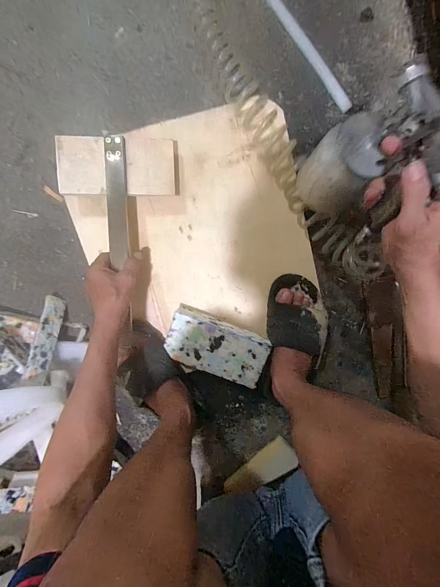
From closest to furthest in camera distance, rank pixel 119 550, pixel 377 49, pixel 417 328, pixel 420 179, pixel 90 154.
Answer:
pixel 119 550
pixel 420 179
pixel 417 328
pixel 90 154
pixel 377 49

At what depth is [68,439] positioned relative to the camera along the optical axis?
31.3cm

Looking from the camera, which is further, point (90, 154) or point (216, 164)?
point (216, 164)

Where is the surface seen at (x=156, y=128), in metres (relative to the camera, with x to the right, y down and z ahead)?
(-0.111, -0.289, 0.468)

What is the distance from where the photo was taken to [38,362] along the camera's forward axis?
1.549 ft

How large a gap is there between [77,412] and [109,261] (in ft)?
0.752

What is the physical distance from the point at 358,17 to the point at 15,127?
64.5 centimetres

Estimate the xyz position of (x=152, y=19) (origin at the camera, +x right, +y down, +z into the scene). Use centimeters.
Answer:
(-11.6, -47.3, 46.1)

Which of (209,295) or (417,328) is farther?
(209,295)

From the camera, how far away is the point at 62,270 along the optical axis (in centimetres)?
52.4

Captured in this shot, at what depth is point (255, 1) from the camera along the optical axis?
1.507ft

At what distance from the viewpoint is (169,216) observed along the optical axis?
49.8 centimetres

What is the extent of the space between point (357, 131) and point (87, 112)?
45.1cm

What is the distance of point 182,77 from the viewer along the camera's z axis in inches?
18.78

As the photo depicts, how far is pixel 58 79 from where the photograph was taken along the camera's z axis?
1.544 feet

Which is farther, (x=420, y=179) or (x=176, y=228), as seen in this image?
(x=176, y=228)

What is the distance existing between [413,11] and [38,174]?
73.4cm

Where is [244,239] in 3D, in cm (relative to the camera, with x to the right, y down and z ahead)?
(4.7, -10.4, 51.8)

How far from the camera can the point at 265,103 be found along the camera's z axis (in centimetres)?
47.6

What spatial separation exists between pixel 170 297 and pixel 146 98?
0.361 metres

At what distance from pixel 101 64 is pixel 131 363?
53.3cm

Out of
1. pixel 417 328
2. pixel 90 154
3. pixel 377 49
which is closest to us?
pixel 417 328

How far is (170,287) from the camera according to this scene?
525 millimetres
